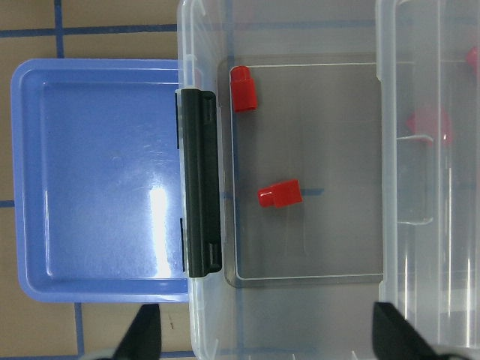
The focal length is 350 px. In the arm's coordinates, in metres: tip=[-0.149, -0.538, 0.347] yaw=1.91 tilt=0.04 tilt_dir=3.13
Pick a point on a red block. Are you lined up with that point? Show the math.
Red block: at (280, 194)
Where the gripper would land: (247, 204)
Gap right in the image ≈ 0.043 m
Gap up in the image ≈ 0.018 m
Image right, in the arm's axes = (cos(yaw), sin(yaw)) = (cos(1.91), sin(1.91)) = (-0.333, 0.943)
Image up, in the arm's axes = (-sin(yaw), cos(yaw)) = (-0.943, -0.333)
Move = gap right * image right + gap up * image up = 0.043 * (-0.333, 0.943) + 0.018 * (-0.943, -0.333) = (-0.031, 0.035) m
Goal = tip + move = (-0.149, -0.538) + (-0.031, 0.035) = (-0.180, -0.503) m
Length of the move = sqrt((-0.031)^2 + 0.035^2) = 0.047 m
Lined up (within 0.02 m)? 0.047 >= 0.02, so no
